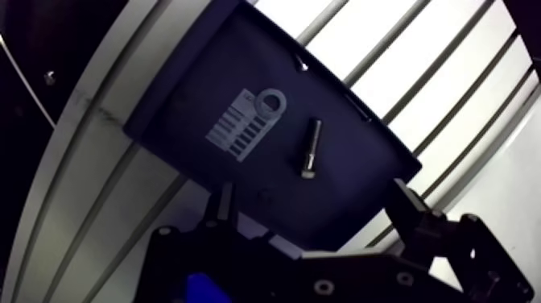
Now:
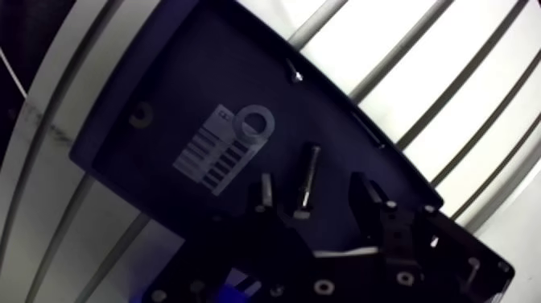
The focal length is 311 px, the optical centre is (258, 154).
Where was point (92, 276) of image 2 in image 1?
[127, 241]
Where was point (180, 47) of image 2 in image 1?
[214, 45]
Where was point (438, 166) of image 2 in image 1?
[419, 139]
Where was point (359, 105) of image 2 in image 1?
[351, 88]
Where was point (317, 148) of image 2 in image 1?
[319, 122]
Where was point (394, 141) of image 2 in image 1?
[380, 117]
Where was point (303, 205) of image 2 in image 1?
[309, 168]
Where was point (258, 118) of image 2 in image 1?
[274, 99]
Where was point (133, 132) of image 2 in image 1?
[174, 111]
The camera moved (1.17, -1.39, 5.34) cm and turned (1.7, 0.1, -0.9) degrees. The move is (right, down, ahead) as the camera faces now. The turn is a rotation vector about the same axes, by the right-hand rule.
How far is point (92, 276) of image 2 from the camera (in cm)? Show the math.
In image 1: (127, 241)
Lens distortion: too large to triangulate
Depth by eye ~ 23.5 cm
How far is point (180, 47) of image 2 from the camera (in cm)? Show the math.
In image 1: (214, 45)
Lens distortion: too large to triangulate
Depth by eye ~ 16.0 cm
